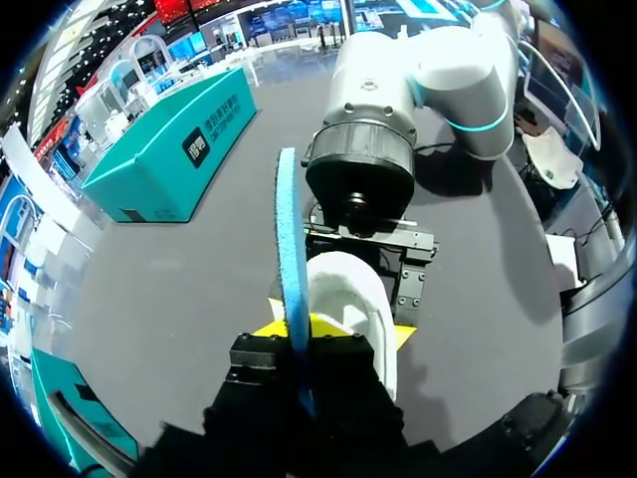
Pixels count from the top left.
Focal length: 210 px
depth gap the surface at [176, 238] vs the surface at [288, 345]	206 millimetres
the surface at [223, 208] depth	302 millimetres
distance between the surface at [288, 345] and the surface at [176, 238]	294 millimetres
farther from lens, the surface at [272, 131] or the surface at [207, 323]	The surface at [272, 131]
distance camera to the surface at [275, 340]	84 millimetres
